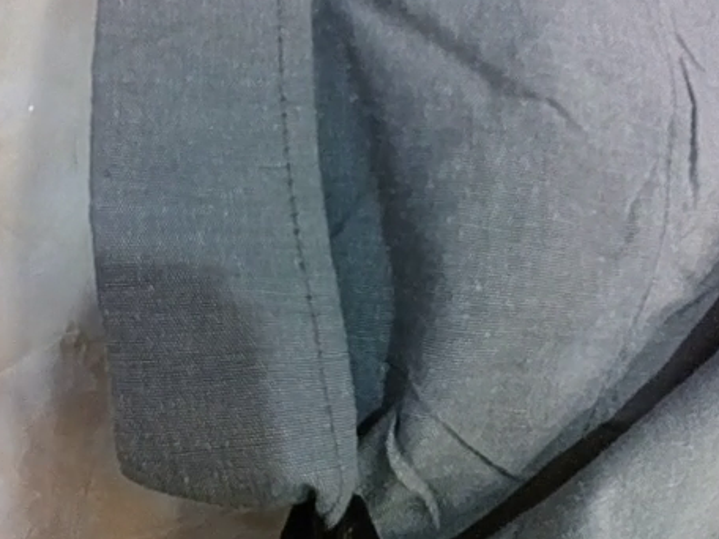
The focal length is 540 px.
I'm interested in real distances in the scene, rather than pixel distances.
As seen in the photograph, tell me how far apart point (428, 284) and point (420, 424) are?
0.027 metres

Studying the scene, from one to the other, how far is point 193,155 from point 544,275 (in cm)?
6.9

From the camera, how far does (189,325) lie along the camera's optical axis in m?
0.087

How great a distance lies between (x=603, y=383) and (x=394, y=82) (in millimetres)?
77

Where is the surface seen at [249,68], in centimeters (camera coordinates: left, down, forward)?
(2.0, -3.7, 9.4)

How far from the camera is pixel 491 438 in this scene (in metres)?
0.102

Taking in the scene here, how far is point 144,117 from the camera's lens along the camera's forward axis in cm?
9.0

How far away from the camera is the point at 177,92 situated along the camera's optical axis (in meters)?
0.091

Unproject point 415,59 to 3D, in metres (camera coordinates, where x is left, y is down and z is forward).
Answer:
(-0.011, -0.040, 0.098)

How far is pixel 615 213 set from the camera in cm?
10.1

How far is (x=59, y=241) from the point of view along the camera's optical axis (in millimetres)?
97

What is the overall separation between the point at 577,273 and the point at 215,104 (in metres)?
0.076

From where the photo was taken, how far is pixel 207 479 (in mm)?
88

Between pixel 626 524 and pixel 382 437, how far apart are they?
2.26 inches

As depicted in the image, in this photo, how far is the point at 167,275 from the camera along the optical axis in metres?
0.088

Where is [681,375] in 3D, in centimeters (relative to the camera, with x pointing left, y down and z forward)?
(-8.2, 2.8, 11.9)

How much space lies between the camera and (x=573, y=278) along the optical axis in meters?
0.100

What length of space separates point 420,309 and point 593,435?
5.3 centimetres
